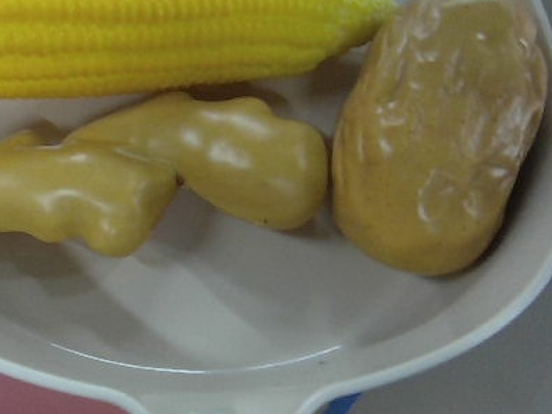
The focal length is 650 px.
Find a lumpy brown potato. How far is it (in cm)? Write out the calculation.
Location: (440, 117)
Endpoints: (352, 91), (523, 158)
Apparent size = √((523 - 352)² + (158 - 91)²) = 184 px
Physical size ≈ 4.9 cm
Distance from the camera = focal length × physical size / apparent size = 650 × 4.9 / 184 = 17.3 cm
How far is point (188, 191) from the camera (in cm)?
20.6
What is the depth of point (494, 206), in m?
0.176
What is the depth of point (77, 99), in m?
0.207
